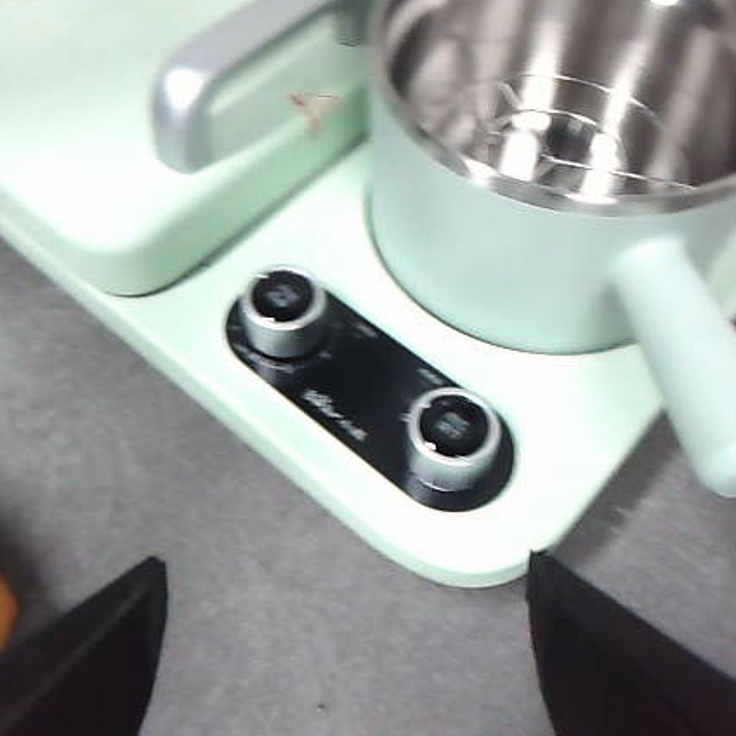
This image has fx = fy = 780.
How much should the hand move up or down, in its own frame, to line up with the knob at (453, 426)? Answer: Down by 41mm.
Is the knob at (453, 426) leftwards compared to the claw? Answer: No.
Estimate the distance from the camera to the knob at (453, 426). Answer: 283mm.
